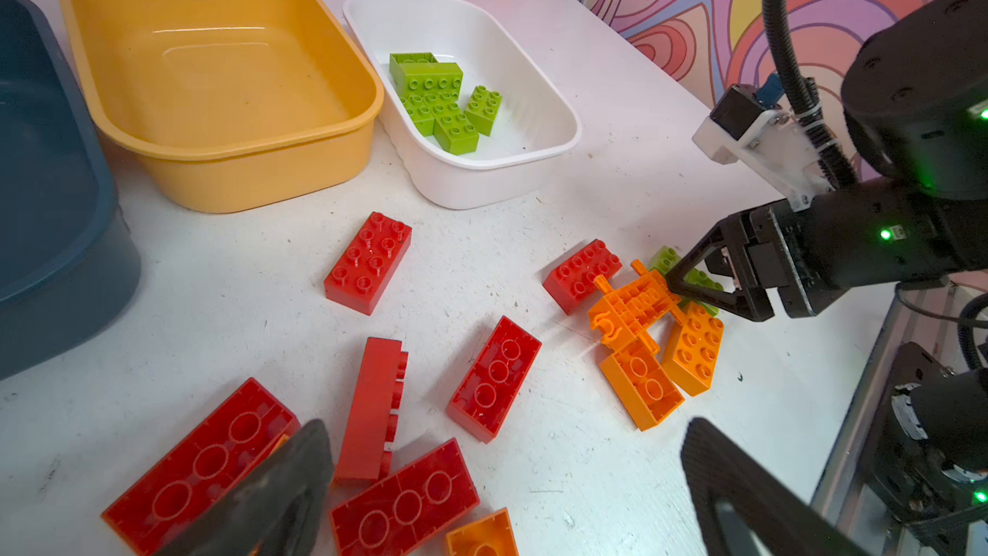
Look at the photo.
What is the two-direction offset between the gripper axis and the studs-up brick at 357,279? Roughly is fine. Shift 9 cm left and 4 cm down.
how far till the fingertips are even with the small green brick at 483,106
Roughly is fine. Estimated 34 cm.
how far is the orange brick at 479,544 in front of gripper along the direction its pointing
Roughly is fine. 3 cm from the fingertips.
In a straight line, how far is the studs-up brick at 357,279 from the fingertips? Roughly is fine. Distance is 17 cm.
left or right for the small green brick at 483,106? Left!
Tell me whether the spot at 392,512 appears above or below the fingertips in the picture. In the picture, the spot at 392,512 is below the fingertips.
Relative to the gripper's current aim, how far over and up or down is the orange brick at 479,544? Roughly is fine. Go 1 cm left and 11 cm down.
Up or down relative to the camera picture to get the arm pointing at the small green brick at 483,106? Camera frame says up.
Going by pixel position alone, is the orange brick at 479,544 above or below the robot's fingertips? In the image, the orange brick at 479,544 is below the robot's fingertips.
